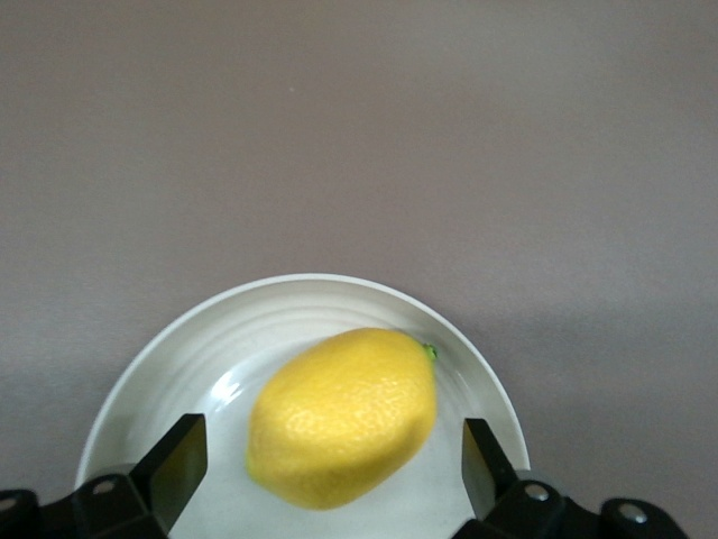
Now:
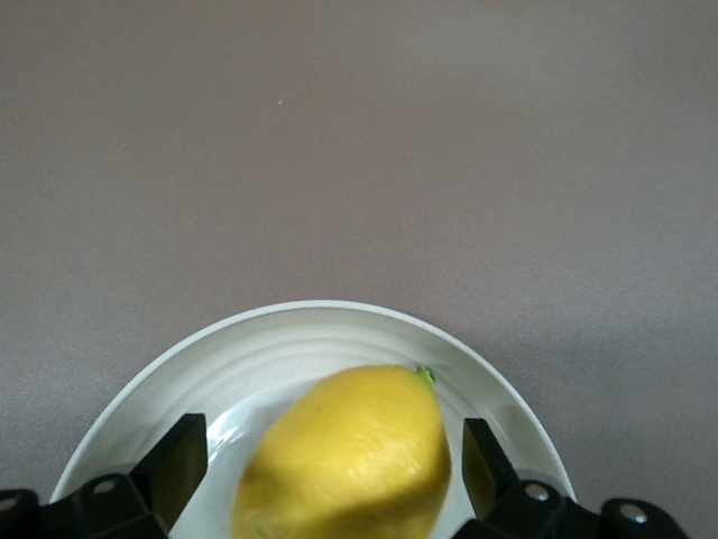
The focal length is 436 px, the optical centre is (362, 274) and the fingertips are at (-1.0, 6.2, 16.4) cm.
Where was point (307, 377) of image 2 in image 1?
[309, 338]
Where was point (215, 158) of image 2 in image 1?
[230, 140]
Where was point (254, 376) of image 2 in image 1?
[261, 336]
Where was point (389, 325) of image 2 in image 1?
[382, 298]
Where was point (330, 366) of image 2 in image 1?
[328, 329]
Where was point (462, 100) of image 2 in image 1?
[459, 95]
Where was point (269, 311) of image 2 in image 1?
[277, 281]
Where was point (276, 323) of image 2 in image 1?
[281, 292]
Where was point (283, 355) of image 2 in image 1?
[287, 319]
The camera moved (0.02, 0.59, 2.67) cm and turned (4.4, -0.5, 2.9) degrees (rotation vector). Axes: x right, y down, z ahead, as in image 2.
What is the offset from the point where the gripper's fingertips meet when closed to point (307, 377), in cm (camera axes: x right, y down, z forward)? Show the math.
Same point in image 1: (309, 338)
Lens distortion: small
With the camera's turn undone = (309, 338) rotated by (-4.4, 0.5, -2.9) degrees = (316, 375)
Parallax in x = 316 - 307 = 9 px, too small to triangulate
Depth by eye ≈ 18.2 cm
Right of the camera = (x - centre x) · depth / focal length = (307 - 362) · 18.2 / 436 = -2.3 cm
Down from the camera = (y - centre y) · depth / focal length = (377 - 274) · 18.2 / 436 = 4.3 cm
From the fingertips = (right, down, depth) - fingertips = (-2.3, 4.3, 18.2) - (-1.0, 6.2, 16.4) = (-1.3, -1.9, 1.8) cm
If I closed now, would that point be between the fingertips? no
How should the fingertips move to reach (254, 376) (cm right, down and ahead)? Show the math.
Same point in image 1: (261, 336)
Lens distortion: small
With the camera's turn undone = (261, 336) rotated by (-4.4, 0.5, -2.9) degrees = (268, 375)
Parallax in x = 268 - 254 = 14 px
Pixels from centre = 268 - 362 = -94 px
Depth = (focal length · move right - pixels from centre · move ahead) / parallax = (436 · 0.02 - (-94) · 2.67) / 14 = (8.72 - (-250.98)) / 14 = 259.7 / 14 = 18.6 cm
Right of the camera = (x - centre x) · depth / focal length = (254 - 362) · 18.6 / 436 = -4.6 cm
Down from the camera = (y - centre y) · depth / focal length = (376 - 274) · 18.6 / 436 = 4.4 cm
From the fingertips = (right, down, depth) - fingertips = (-4.6, 4.4, 18.6) - (-1.0, 6.2, 16.4) = (-3.6, -1.8, 2.2) cm
If I closed now, would that point be between the fingertips? no
